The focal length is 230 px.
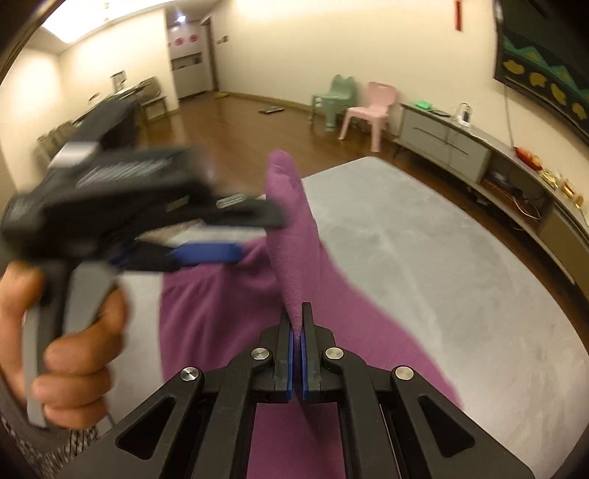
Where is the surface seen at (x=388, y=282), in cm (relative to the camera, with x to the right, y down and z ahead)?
(12.8, 4.5, 29.3)

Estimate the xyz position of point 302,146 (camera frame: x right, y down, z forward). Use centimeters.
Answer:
(4.7, -75.2, 154.0)

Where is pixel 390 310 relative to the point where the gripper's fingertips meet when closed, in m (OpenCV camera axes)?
(0.120, 0.041, 0.137)

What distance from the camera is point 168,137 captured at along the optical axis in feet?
6.657

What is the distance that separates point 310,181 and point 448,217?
0.969 ft

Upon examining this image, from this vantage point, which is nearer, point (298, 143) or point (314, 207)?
point (314, 207)

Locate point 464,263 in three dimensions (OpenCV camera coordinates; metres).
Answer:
(0.287, 0.024, 0.306)

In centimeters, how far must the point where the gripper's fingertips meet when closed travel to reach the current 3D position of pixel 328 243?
21.9

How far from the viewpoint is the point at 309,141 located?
160.5 centimetres

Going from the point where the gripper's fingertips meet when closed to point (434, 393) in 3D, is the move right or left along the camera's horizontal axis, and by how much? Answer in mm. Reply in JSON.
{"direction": "right", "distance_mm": 47}

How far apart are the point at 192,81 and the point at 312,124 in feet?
10.625

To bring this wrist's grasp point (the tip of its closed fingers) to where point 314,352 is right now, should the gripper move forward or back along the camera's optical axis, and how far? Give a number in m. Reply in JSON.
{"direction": "back", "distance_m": 0.045}

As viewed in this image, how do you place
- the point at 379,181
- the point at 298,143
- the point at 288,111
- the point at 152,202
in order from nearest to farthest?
1. the point at 152,202
2. the point at 379,181
3. the point at 298,143
4. the point at 288,111

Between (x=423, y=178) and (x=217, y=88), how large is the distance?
14.078 ft

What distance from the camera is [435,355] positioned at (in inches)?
8.61

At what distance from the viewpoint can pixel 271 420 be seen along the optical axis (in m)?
0.178

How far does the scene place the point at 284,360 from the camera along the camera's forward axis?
0.081 meters

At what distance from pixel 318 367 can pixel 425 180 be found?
5.035 ft

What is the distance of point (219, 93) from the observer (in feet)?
11.246

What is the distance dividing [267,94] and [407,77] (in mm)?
2000

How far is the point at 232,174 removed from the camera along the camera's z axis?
1317 mm

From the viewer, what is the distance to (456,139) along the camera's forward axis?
949mm

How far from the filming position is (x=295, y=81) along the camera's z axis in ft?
6.799

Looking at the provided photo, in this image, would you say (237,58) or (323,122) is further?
(237,58)

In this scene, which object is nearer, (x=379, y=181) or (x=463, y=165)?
(x=379, y=181)

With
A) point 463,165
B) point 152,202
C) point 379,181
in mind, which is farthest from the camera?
point 463,165

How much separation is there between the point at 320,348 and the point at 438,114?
1.590 m
